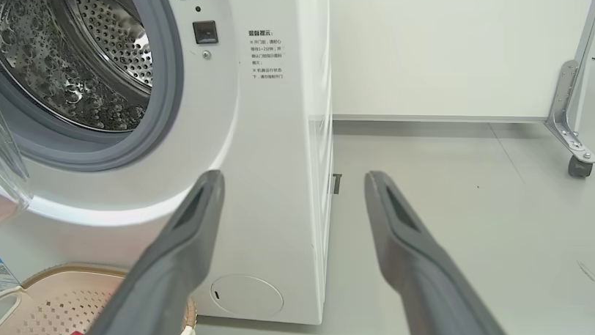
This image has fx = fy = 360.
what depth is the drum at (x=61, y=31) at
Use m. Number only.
0.717
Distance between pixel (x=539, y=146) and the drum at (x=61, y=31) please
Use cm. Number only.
119.7
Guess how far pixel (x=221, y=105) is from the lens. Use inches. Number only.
15.0
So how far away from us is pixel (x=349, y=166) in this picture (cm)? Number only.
97.9
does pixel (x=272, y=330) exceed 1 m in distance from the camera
No.
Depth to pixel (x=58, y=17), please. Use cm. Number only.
71.5
